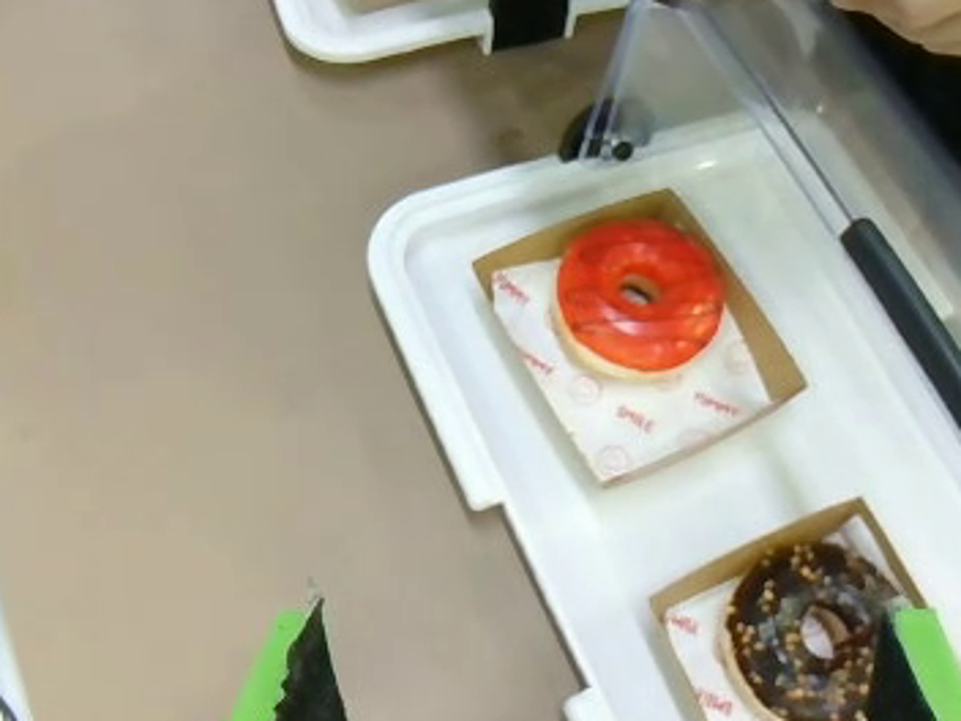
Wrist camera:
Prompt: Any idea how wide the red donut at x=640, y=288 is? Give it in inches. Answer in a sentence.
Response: The true width of the red donut at x=640, y=288 is 3.5 inches.

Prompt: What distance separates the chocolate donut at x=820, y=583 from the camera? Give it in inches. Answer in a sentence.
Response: The z-distance from the camera to the chocolate donut at x=820, y=583 is 18.0 inches.

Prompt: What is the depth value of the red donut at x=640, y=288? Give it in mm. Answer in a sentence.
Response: In this image, the depth of the red donut at x=640, y=288 is roughly 523 millimetres.

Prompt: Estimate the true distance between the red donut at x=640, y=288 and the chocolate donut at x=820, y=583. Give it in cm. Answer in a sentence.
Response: The real-world distance between the red donut at x=640, y=288 and the chocolate donut at x=820, y=583 is approximately 17.9 centimetres.

